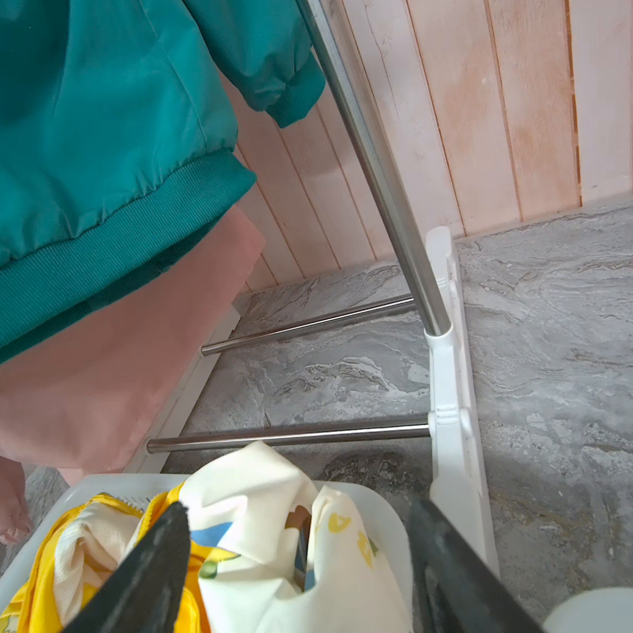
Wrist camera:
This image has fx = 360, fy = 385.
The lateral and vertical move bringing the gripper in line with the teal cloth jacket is 8 in to the left and 3 in up.
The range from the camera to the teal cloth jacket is 10 in.
